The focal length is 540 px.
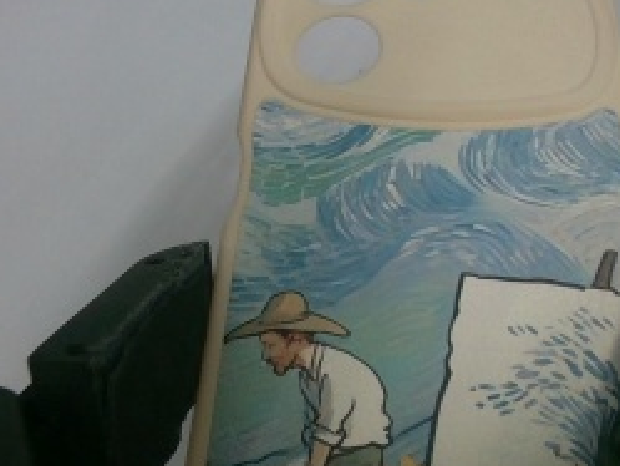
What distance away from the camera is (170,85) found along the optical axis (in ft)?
0.75

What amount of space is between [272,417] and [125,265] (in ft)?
0.43

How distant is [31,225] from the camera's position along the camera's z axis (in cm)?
20.6

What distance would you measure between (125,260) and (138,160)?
0.04 metres

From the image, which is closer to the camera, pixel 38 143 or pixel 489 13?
pixel 489 13

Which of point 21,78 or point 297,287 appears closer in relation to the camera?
point 297,287

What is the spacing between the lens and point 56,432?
0.07 meters

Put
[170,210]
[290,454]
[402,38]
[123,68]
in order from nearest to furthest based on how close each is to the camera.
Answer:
[290,454]
[402,38]
[170,210]
[123,68]

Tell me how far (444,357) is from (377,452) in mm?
17

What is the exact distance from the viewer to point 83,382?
0.211 ft

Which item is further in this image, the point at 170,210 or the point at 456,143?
the point at 170,210

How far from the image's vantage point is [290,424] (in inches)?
3.07

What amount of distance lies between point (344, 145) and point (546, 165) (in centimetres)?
3.5

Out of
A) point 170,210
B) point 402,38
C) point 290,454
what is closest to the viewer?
point 290,454

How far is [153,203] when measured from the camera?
0.21 m

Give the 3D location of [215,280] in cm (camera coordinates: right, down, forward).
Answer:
(-1.5, 0.8, 9.4)

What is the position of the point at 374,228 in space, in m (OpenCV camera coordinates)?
(0.011, -0.001, 0.088)

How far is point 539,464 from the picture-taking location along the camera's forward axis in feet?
0.23

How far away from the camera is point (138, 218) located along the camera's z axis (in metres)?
0.20

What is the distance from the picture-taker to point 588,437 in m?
0.07

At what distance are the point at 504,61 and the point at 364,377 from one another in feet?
0.21

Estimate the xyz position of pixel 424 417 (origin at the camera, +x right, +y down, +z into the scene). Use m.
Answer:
(0.017, 0.026, 0.076)

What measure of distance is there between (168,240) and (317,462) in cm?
13.8
